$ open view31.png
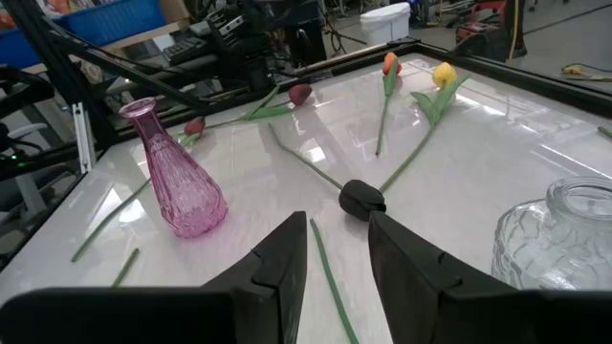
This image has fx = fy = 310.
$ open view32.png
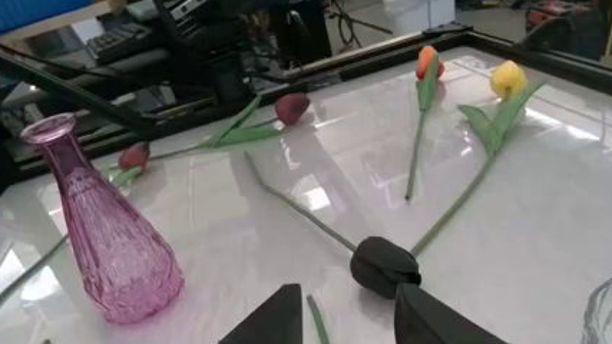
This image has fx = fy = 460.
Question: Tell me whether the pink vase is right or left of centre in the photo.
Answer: left

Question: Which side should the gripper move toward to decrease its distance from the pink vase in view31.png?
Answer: left

